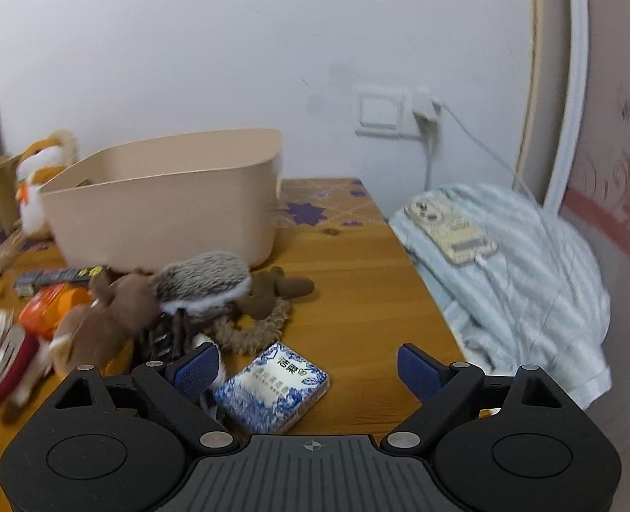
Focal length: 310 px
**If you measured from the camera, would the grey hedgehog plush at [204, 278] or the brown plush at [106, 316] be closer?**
brown plush

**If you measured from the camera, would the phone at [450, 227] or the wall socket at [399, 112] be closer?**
phone

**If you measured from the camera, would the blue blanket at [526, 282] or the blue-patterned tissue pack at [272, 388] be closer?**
blue-patterned tissue pack

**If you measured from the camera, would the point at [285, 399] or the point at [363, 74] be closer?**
point at [285, 399]

